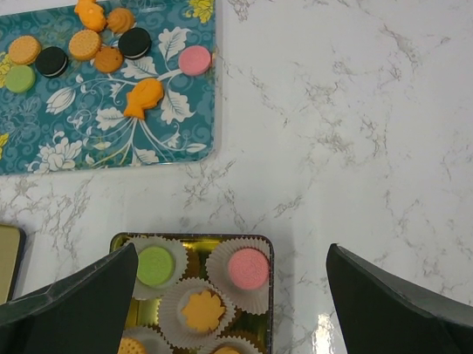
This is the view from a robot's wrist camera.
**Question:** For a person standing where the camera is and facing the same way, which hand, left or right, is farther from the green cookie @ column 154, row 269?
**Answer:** Right.

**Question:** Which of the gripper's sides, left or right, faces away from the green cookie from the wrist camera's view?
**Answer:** Right.

